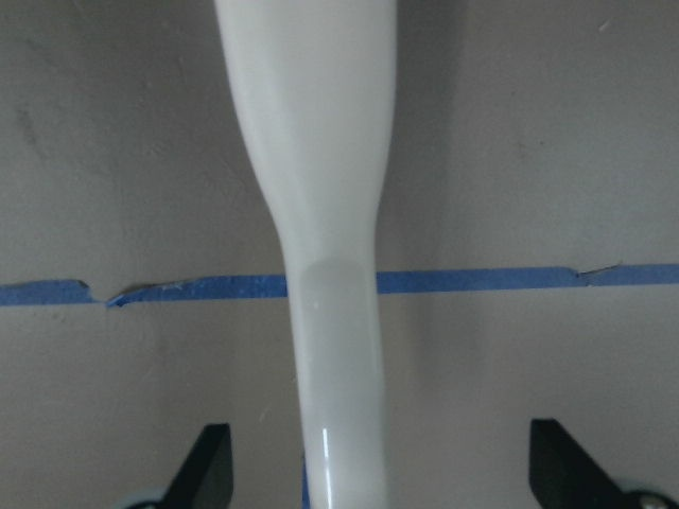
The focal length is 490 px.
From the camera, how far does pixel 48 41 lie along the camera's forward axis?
0.470ft

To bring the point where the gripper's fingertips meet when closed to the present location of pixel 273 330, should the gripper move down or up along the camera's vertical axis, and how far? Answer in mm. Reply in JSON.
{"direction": "up", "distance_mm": 28}

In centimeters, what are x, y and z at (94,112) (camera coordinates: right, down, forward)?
(-7.7, -4.5, 15.3)

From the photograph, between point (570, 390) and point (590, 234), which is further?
point (570, 390)

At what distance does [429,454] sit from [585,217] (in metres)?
0.131

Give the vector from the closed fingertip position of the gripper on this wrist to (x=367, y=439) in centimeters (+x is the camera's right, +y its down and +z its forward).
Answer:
(-0.5, -1.0, -3.2)

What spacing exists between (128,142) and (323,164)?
7.9cm

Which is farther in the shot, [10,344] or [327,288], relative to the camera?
[10,344]

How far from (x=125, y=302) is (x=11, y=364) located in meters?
0.052

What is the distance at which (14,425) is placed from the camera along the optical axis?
0.648ft

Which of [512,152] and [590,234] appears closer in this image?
[512,152]

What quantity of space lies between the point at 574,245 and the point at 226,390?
155 mm

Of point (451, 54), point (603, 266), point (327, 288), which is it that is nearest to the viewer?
point (327, 288)

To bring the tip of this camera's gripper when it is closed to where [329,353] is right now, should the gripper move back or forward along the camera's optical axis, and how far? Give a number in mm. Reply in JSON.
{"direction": "back", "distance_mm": 36}

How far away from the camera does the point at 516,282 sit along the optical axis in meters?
0.202

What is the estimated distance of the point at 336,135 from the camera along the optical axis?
0.112m

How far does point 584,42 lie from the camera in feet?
0.542

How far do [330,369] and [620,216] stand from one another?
0.142 metres

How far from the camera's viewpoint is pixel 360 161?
11.6 centimetres

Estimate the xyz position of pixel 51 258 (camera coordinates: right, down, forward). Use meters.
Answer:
(-0.101, 0.001, 0.171)

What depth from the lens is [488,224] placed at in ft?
0.620

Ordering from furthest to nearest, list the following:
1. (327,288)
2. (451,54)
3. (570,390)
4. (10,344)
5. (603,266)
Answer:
(570,390) > (603,266) > (10,344) > (451,54) > (327,288)

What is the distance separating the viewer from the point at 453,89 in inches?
6.50

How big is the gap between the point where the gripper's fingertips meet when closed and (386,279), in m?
0.058

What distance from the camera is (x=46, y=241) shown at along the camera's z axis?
16.8cm

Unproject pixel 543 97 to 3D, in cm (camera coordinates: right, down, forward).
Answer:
(7.1, -5.5, 17.1)
